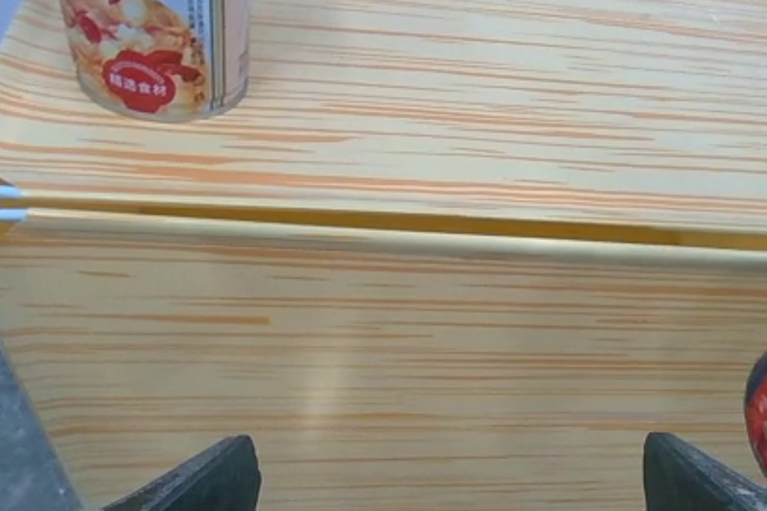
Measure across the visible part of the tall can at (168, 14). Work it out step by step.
Physical size ≈ 6.2 cm
Opposite edges: (62, 14), (247, 14)
Apparent size = 247 − 62 = 185 px
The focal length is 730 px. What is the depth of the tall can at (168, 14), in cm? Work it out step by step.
Depth = focal length × physical size ÷ apparent size = 730 × 6.2 ÷ 185 = 24.5 cm
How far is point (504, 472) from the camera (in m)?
0.407
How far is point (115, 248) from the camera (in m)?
0.245
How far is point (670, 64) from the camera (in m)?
0.363
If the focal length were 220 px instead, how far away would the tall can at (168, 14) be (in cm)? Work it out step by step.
Depth = focal length × physical size ÷ apparent size = 220 × 6.2 ÷ 185 = 7.4 cm
